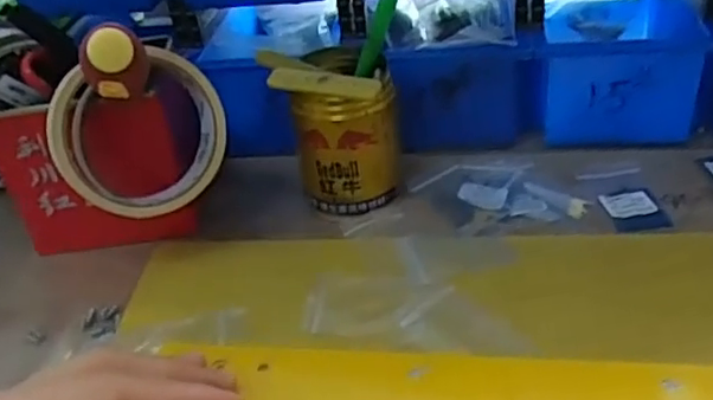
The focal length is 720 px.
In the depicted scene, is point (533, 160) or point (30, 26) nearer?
point (30, 26)

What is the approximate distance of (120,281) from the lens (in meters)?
0.422

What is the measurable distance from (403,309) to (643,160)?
0.689ft

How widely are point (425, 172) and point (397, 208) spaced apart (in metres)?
0.044

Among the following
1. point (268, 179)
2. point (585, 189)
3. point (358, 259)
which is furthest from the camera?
point (268, 179)

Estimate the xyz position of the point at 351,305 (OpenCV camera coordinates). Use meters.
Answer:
(-0.003, 0.055, 0.378)

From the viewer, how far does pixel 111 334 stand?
0.384m

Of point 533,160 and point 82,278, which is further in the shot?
point 533,160

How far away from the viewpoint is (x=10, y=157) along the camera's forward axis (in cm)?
41.4

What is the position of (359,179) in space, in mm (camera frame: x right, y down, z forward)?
(2, -12, 429)

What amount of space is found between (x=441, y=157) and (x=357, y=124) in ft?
0.321

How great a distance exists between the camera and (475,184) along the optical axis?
18.20 inches

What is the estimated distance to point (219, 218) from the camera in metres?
0.462

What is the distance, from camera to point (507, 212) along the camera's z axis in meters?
0.440

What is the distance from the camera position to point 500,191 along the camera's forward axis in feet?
1.491

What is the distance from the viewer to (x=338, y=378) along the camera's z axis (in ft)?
0.918

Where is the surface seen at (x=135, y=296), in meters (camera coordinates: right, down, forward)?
(-0.124, 0.054, 0.408)

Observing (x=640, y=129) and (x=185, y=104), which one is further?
(x=640, y=129)

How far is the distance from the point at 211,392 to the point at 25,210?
0.238m

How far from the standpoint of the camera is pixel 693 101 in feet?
1.516

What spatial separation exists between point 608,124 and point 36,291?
37.3 cm

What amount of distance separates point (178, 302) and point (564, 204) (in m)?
0.236

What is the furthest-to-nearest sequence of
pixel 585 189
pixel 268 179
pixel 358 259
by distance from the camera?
pixel 268 179 > pixel 585 189 > pixel 358 259
